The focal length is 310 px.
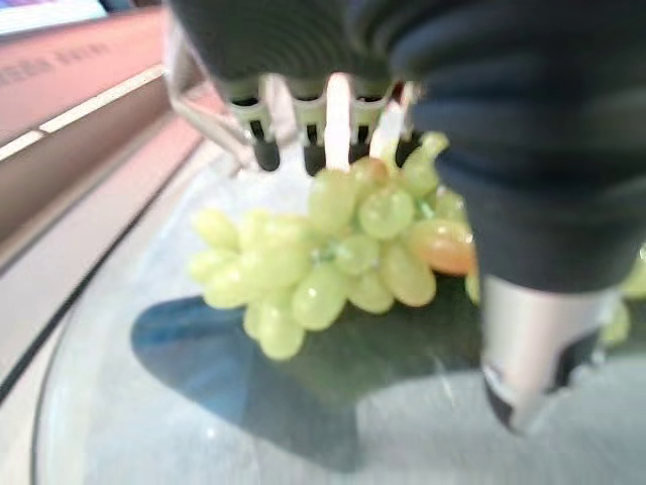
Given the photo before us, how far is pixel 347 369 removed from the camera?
0.129 meters

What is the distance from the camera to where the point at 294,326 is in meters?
0.144

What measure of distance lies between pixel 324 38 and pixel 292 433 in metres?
0.125

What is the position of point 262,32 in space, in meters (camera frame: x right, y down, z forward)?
(-0.015, -0.049, 0.069)

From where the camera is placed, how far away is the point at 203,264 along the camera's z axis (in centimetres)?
17.0

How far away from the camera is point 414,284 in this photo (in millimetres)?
140

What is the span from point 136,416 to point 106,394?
33mm

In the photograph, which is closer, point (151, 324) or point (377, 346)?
point (377, 346)

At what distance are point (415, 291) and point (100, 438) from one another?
0.538ft

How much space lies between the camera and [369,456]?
105 mm

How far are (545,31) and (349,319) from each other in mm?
145

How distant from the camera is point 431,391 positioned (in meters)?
0.113

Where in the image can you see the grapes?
(333, 263)

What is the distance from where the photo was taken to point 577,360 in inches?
2.55

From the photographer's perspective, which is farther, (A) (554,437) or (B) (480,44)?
(A) (554,437)

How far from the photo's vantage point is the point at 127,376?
17.2 cm

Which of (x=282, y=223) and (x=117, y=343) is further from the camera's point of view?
(x=117, y=343)

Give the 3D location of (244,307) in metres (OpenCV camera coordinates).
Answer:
(-0.049, 0.028, 0.177)
